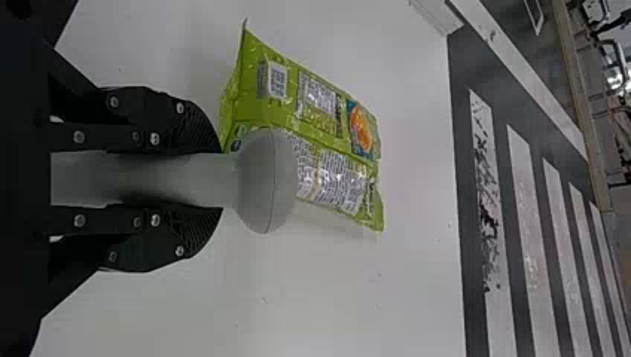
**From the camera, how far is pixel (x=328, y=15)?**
I'd estimate 0.48 m.

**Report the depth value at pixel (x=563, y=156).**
It's roughly 4.30 m from the lens.

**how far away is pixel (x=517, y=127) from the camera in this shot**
3.31 m.

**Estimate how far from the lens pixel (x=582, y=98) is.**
Looks like 5.63 m.

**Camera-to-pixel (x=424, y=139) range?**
I'd say 0.58 m.

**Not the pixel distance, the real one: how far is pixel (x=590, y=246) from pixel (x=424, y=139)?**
Around 4.95 m, point to point.

